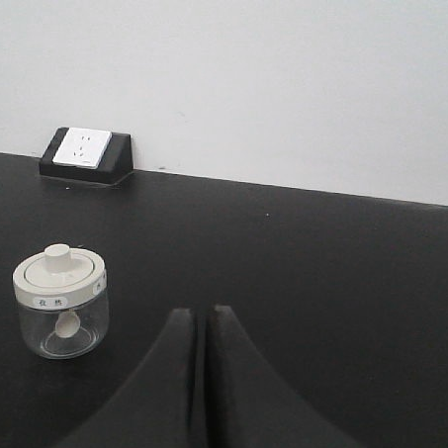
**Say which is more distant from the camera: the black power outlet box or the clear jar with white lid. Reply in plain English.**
That would be the black power outlet box.

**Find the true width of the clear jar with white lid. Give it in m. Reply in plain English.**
Close to 0.076 m.

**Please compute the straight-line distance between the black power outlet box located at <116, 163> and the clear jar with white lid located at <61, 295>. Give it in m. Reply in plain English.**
The distance is about 0.480 m.

